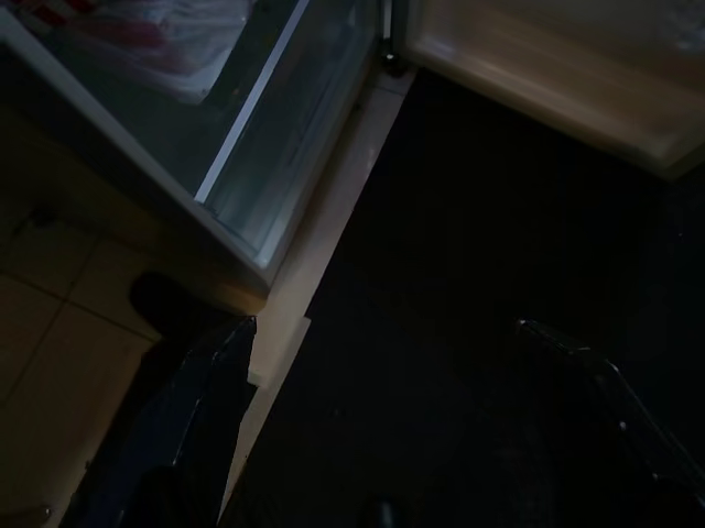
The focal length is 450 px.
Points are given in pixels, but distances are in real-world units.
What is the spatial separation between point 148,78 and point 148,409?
22.9 centimetres

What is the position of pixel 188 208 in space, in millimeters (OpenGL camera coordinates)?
(-90, 29, -241)

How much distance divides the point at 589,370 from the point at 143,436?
0.073 m

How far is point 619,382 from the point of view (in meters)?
0.076

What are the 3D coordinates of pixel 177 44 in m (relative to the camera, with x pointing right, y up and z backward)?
(-0.097, 0.117, -0.242)

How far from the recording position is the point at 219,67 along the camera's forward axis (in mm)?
257

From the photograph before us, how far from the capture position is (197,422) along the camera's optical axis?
69mm

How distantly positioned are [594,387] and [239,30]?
26.9 cm

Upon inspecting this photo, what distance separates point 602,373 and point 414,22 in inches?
16.02

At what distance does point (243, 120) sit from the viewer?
0.264m

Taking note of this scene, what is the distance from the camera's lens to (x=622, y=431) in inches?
2.67

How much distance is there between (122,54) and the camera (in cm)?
23.4

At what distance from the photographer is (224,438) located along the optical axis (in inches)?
3.22

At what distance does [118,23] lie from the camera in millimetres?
226

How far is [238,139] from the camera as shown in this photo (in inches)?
10.38

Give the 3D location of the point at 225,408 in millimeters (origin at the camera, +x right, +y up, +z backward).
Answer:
(-24, -27, -83)

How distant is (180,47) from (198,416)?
23.4 cm
